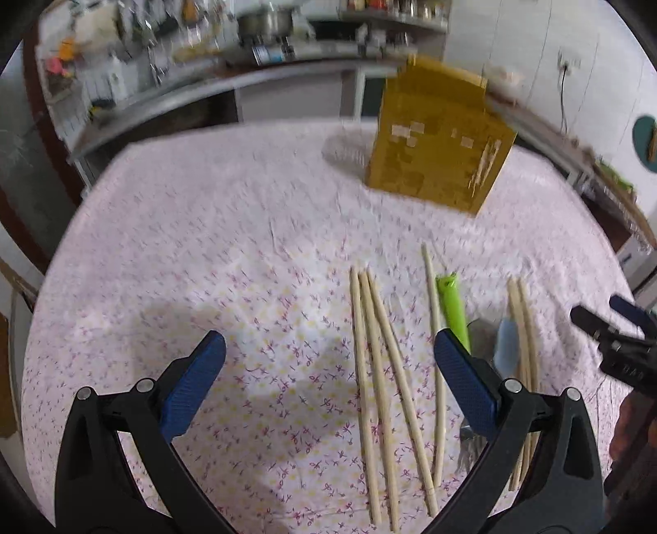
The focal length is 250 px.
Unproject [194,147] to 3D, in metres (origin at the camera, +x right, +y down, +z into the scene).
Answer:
(-0.221, -0.190, 0.348)

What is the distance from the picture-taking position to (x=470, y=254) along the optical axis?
249 mm

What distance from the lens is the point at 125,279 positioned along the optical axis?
0.201 metres

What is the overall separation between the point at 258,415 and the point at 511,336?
8.92 inches

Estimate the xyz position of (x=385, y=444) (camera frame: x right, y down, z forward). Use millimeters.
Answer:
(40, 130, 143)

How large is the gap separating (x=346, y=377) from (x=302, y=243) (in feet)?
0.420

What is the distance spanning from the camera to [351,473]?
0.130 metres

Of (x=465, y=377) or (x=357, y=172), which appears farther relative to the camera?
(x=357, y=172)

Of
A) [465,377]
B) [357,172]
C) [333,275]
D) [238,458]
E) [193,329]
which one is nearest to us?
[465,377]

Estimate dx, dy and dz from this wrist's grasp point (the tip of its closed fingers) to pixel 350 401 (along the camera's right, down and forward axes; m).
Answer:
(0.016, 0.066, 0.033)

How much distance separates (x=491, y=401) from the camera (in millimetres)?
57

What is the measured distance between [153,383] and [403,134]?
28.0cm

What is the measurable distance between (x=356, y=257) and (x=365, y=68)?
115.7 centimetres

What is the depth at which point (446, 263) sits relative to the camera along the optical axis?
24.0cm

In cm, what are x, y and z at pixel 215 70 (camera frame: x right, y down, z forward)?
(-48.0, -81.0, 76.8)

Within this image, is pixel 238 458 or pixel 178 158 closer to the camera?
pixel 238 458

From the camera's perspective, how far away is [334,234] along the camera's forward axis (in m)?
0.251

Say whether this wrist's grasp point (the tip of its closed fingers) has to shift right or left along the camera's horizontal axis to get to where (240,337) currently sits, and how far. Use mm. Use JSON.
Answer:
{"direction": "left", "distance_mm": 69}

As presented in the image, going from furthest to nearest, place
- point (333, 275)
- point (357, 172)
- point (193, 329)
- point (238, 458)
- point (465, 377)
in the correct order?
1. point (357, 172)
2. point (333, 275)
3. point (193, 329)
4. point (238, 458)
5. point (465, 377)

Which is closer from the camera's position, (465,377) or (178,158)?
(465,377)

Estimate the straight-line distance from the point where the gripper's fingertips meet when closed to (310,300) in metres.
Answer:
0.077

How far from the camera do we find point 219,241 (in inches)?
9.28

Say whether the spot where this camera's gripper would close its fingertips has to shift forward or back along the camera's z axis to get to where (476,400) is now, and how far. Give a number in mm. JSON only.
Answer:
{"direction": "back", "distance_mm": 66}

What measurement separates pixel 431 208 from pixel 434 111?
0.392 feet

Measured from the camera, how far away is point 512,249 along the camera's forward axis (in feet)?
0.856

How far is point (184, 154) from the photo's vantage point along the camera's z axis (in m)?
0.334

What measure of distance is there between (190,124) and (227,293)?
0.844m
